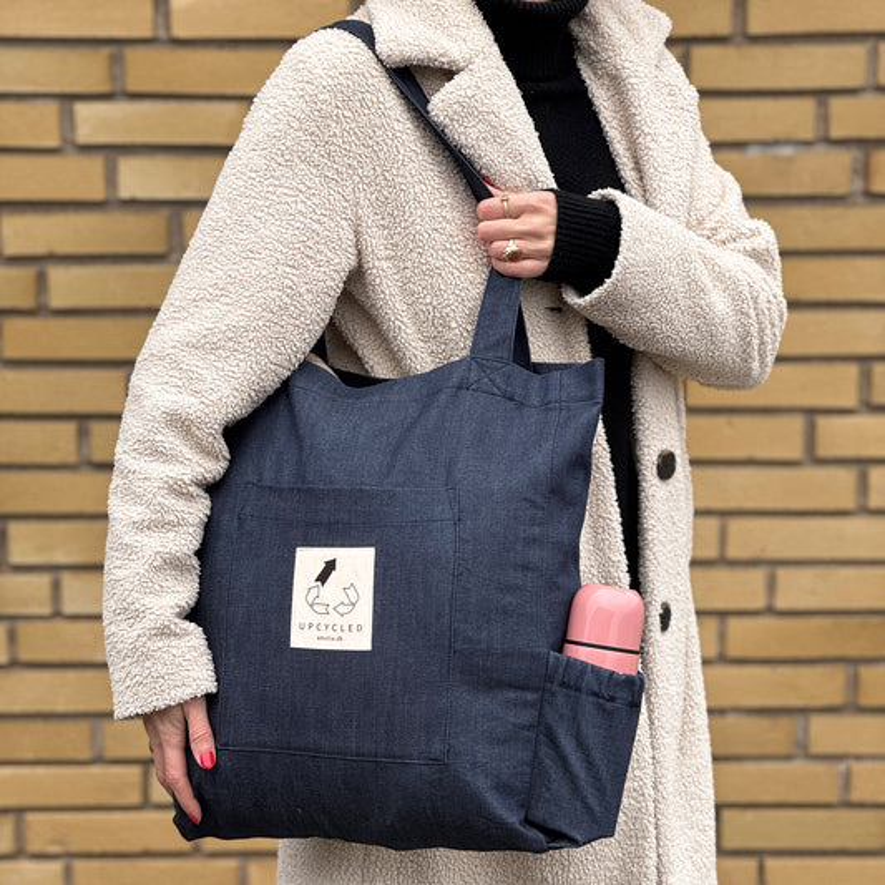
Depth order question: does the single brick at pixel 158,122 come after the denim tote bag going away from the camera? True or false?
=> true
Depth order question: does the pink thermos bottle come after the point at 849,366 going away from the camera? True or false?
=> false
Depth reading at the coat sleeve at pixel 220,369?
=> 1.4 metres
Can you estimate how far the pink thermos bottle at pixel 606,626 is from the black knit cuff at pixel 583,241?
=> 0.3 metres
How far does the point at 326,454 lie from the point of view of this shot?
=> 1.4 metres
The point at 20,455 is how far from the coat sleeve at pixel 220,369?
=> 0.7 metres
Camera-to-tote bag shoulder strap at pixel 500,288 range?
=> 1.4 metres
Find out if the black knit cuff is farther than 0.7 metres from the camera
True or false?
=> true
